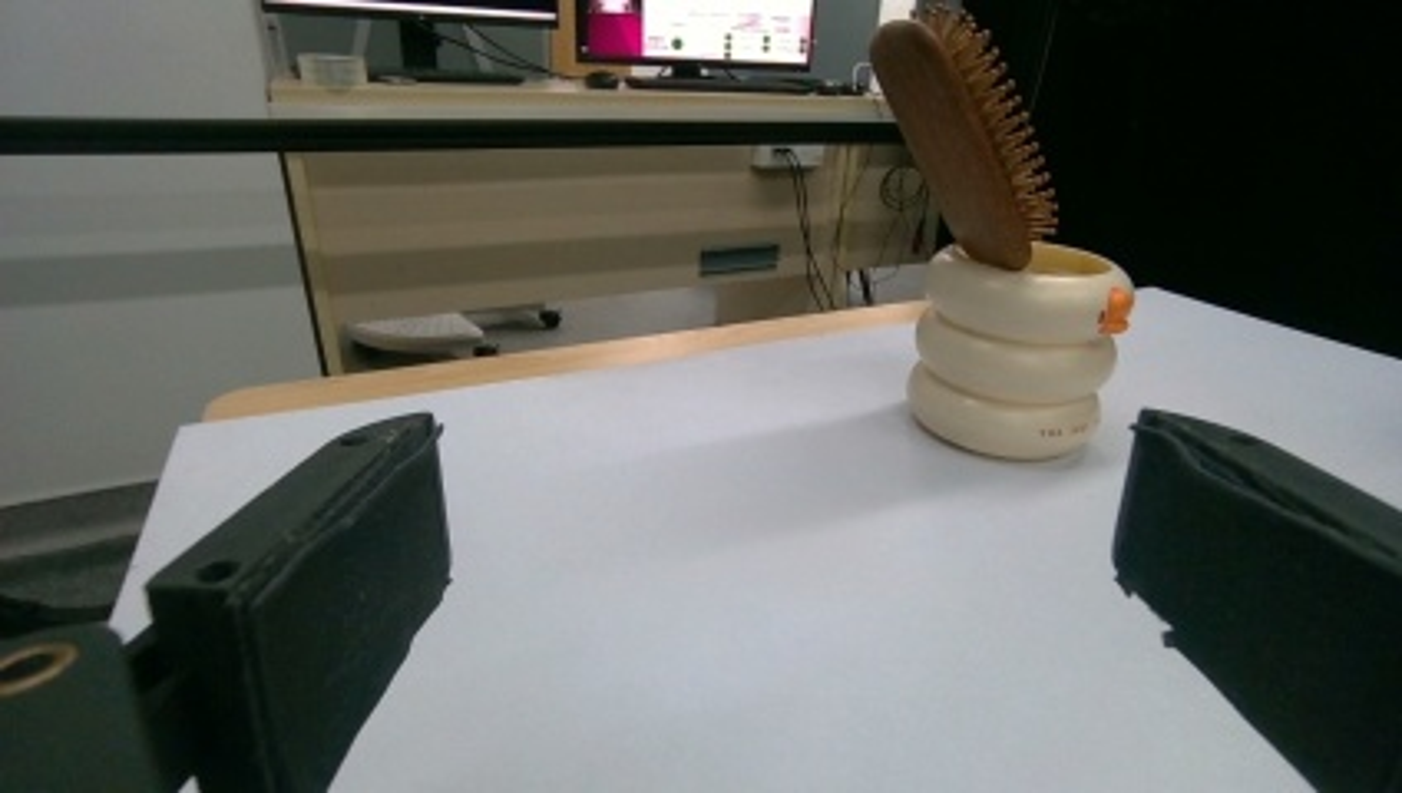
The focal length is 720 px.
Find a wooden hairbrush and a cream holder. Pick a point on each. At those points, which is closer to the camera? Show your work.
Wooden hairbrush: pixel (950, 97), depth ≈ 29.7 cm
Cream holder: pixel (1013, 345), depth ≈ 35.1 cm
Comparison: 29.7 < 35.1
Answer: wooden hairbrush
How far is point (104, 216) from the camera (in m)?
1.129
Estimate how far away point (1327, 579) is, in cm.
6.5
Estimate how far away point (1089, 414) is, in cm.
37.2
